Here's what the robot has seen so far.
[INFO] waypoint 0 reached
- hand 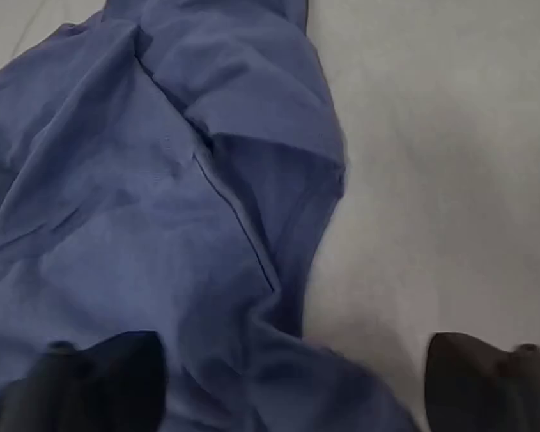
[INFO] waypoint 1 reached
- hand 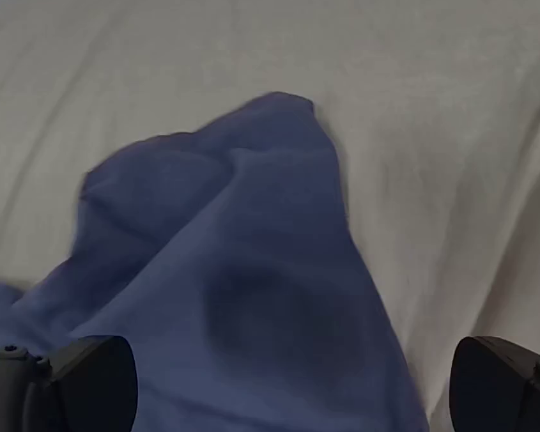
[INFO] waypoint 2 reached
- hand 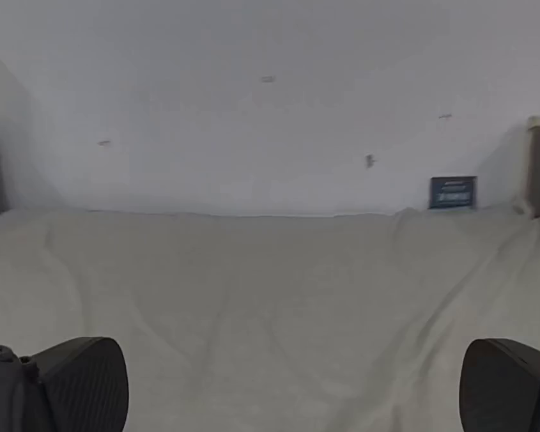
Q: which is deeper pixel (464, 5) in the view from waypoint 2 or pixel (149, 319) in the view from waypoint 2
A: pixel (464, 5) in the view from waypoint 2
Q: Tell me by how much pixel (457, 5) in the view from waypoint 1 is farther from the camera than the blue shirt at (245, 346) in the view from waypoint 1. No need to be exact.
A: 61 millimeters
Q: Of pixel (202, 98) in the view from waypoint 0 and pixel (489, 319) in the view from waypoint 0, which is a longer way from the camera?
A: pixel (202, 98) in the view from waypoint 0
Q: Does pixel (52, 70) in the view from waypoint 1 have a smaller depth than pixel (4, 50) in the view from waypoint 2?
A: yes
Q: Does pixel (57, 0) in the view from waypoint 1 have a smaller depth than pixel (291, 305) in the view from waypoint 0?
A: no
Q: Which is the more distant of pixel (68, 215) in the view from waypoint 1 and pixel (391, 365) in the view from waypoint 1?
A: pixel (68, 215) in the view from waypoint 1
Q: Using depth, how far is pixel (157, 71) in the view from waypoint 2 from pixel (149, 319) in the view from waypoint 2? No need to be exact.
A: 907 millimeters
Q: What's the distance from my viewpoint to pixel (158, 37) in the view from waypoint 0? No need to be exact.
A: 228 millimeters
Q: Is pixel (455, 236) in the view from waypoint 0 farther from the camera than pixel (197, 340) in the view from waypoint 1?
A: no
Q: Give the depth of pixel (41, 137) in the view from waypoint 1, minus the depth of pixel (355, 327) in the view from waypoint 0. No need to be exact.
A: 152 millimeters
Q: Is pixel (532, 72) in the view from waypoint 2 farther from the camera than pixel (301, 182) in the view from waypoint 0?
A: yes
